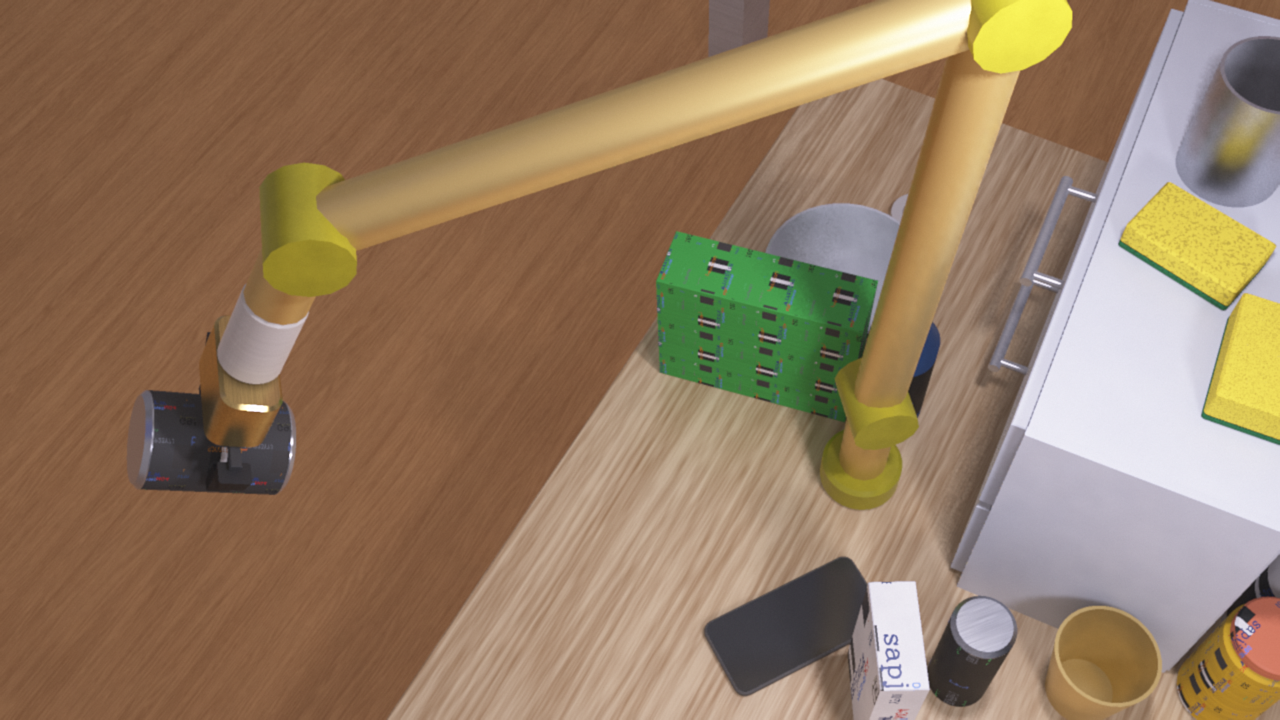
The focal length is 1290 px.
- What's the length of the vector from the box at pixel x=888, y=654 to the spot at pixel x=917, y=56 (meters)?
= 0.47
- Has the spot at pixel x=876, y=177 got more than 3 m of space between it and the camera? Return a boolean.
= False
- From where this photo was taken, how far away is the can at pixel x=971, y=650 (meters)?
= 1.02
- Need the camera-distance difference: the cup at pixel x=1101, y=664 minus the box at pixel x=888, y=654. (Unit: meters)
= 0.15
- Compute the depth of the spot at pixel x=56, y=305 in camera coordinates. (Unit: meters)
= 2.44
